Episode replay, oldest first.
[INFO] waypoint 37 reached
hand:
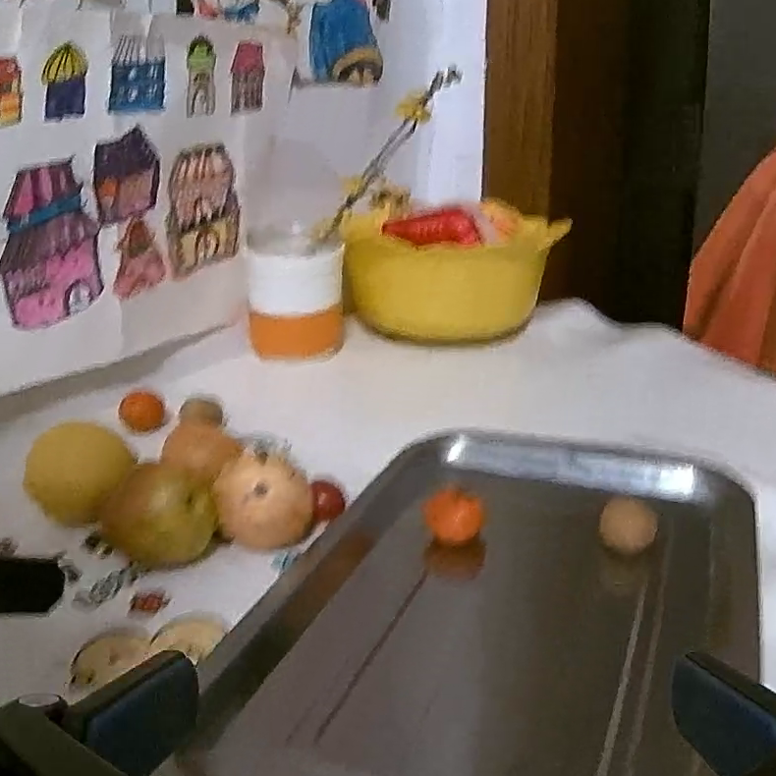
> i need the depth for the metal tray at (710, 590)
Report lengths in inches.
12.8 inches
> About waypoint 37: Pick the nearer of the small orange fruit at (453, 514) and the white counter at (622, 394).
The small orange fruit
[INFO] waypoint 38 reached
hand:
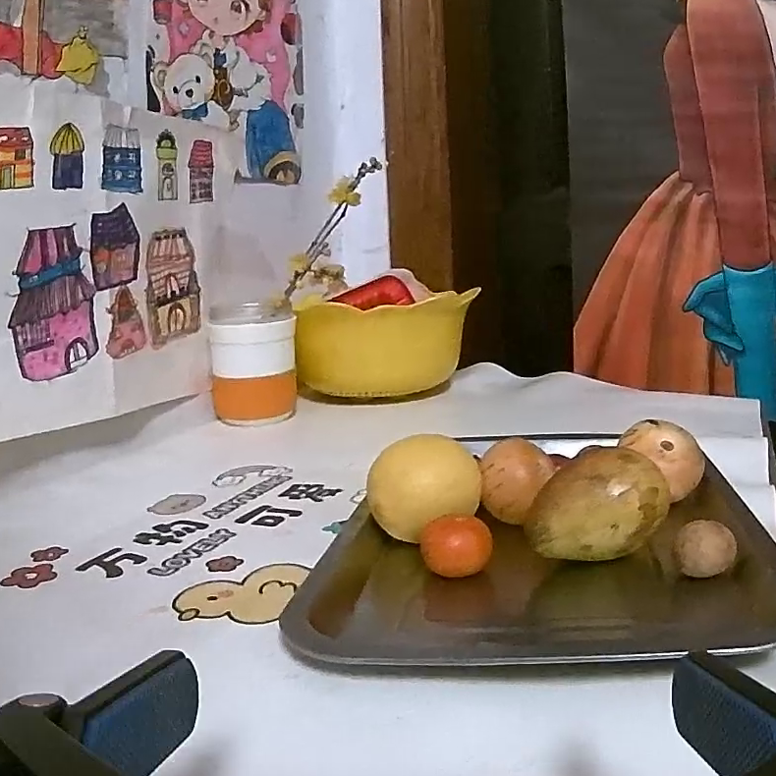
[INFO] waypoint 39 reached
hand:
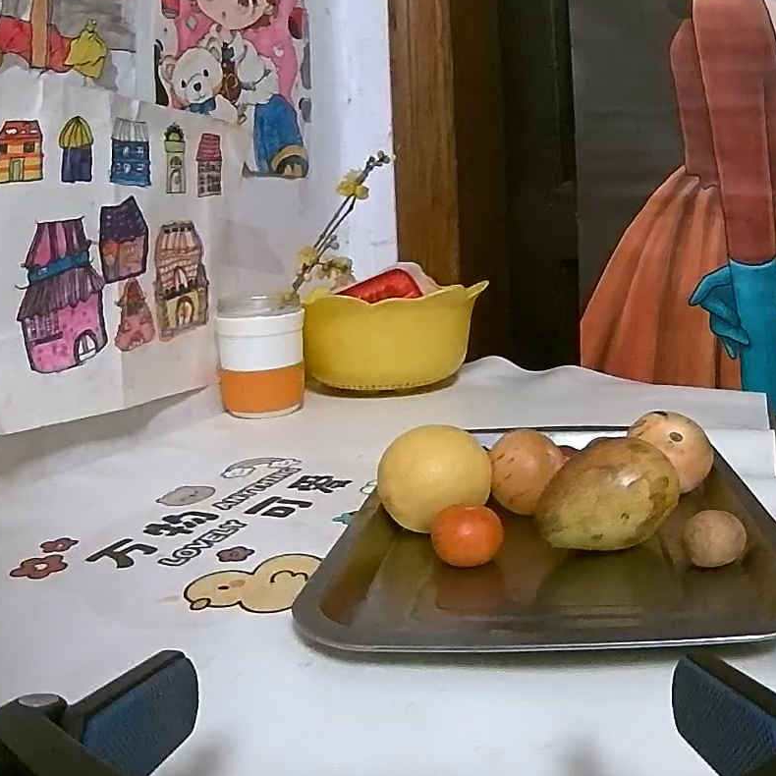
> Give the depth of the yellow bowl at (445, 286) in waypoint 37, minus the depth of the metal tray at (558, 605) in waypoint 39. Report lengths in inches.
11.4 inches
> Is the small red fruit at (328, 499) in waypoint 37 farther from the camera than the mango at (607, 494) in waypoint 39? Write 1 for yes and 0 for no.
1
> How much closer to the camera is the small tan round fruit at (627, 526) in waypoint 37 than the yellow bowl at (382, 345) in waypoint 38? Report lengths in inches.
12.9 inches
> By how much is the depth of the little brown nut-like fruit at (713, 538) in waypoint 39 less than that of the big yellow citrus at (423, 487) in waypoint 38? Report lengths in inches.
2.1 inches
